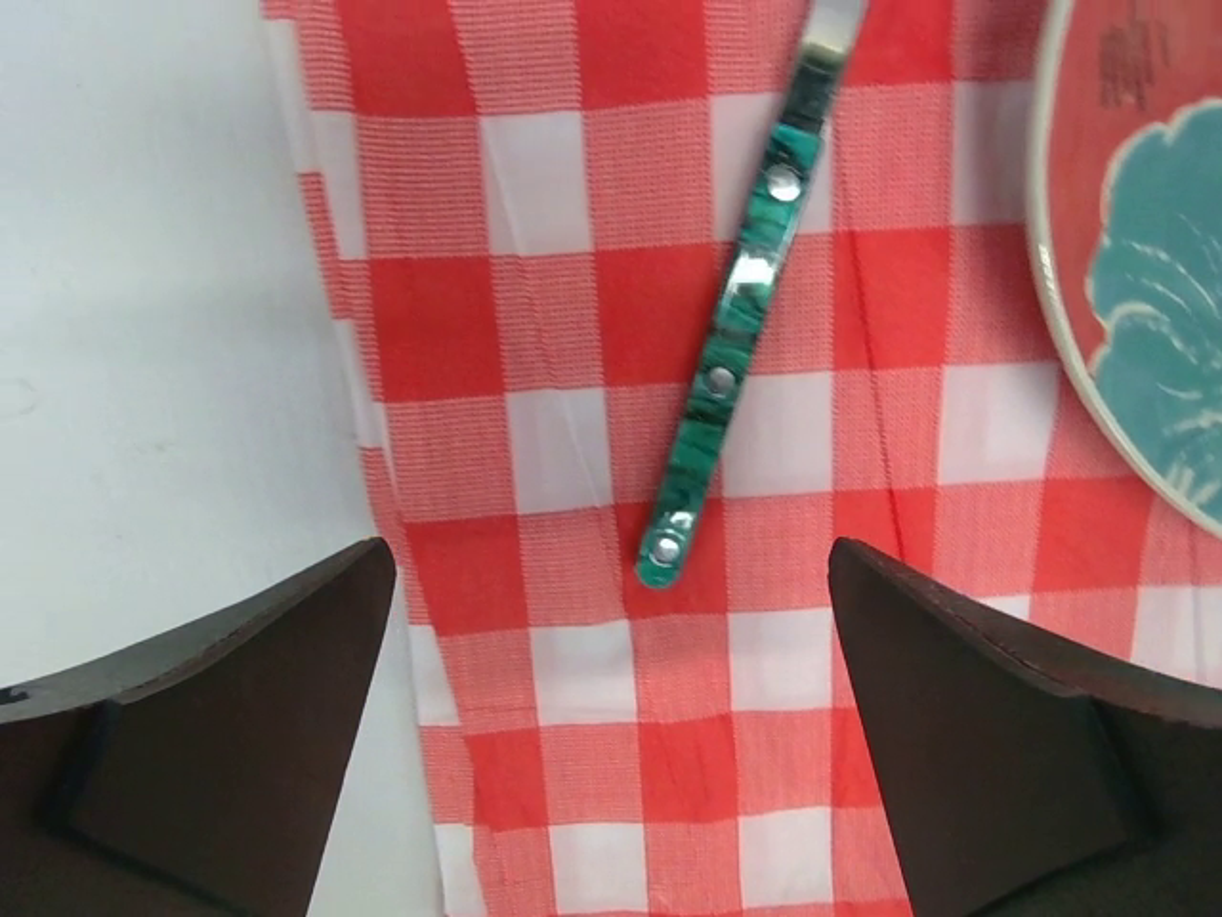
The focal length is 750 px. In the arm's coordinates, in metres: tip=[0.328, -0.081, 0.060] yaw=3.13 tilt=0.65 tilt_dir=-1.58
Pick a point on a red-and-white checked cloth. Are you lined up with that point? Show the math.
Red-and-white checked cloth: pixel (524, 167)
Where the gripper would land if lowered vertically: (609, 496)
Error right in the image: about -0.020 m
Error up in the image: about 0.080 m
Image right, in the arm's axes = (cos(yaw), sin(yaw)) = (cos(3.13), sin(3.13)) = (-1.000, 0.012)
Image up, in the arm's axes = (-sin(yaw), cos(yaw)) = (-0.012, -1.000)
Move = error right * image right + error up * image up = -0.020 * (-1.000, 0.012) + 0.080 * (-0.012, -1.000) = (0.019, -0.080) m
Goal = tip + move = (0.328, -0.081) + (0.019, -0.080) = (0.347, -0.161) m
Length of the move = sqrt(0.019^2 + (-0.080)^2) = 0.082 m
Lined up (within 0.02 m)? 0.082 >= 0.02, so no
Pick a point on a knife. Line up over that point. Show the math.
Knife: pixel (766, 224)
Where the gripper would land if lowered vertically: (609, 496)
Error right in the image: about 0.036 m
Error up in the image: about 0.066 m
Image right, in the arm's axes = (cos(yaw), sin(yaw)) = (cos(3.13), sin(3.13)) = (-1.000, 0.012)
Image up, in the arm's axes = (-sin(yaw), cos(yaw)) = (-0.012, -1.000)
Move = error right * image right + error up * image up = 0.036 * (-1.000, 0.012) + 0.066 * (-0.012, -1.000) = (-0.037, -0.066) m
Goal = tip + move = (0.328, -0.081) + (-0.037, -0.066) = (0.291, -0.147) m
Length of the move = sqrt((-0.037)^2 + (-0.066)^2) = 0.076 m
Lined up before moving (within 0.02 m)? 0.076 >= 0.02, so no
